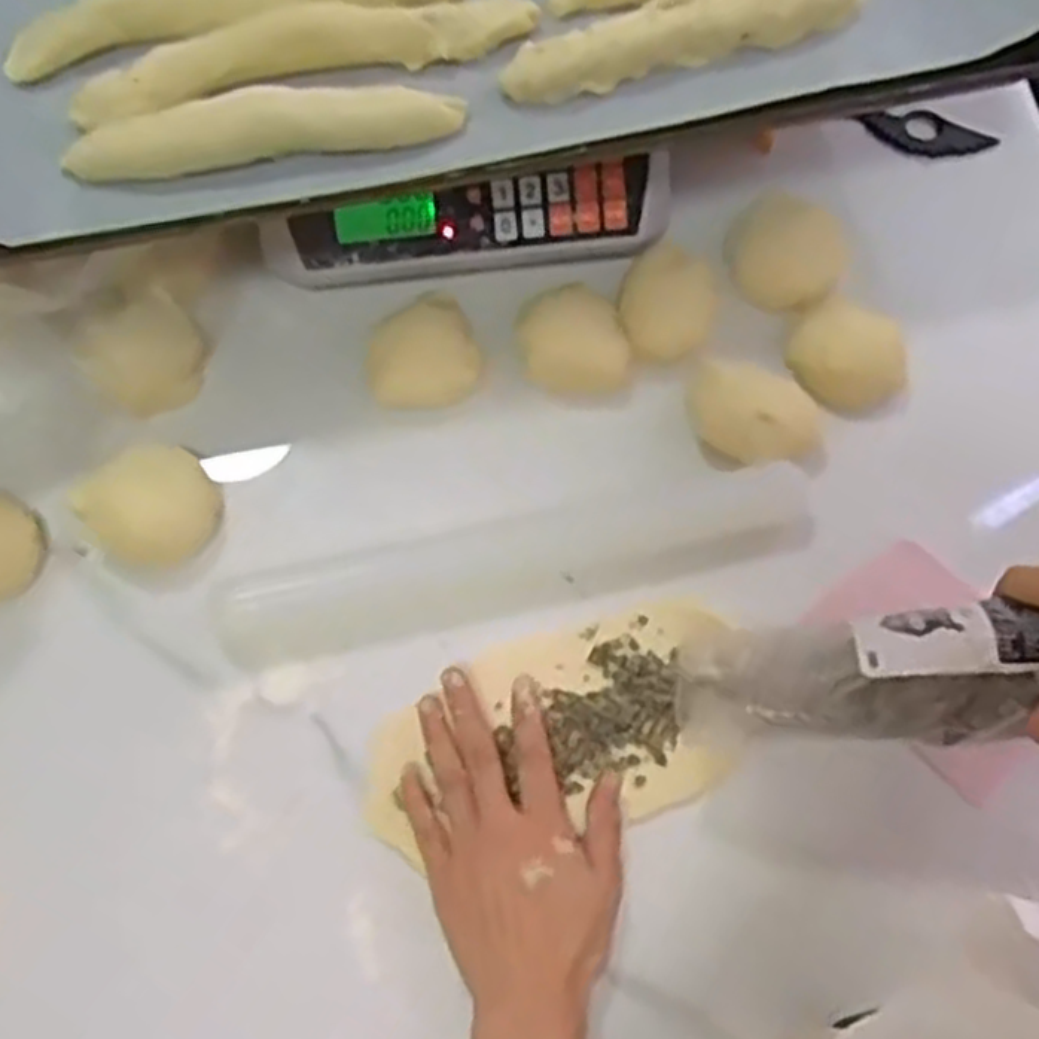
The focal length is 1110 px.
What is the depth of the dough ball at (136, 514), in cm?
58.0
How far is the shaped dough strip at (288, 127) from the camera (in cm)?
54.5
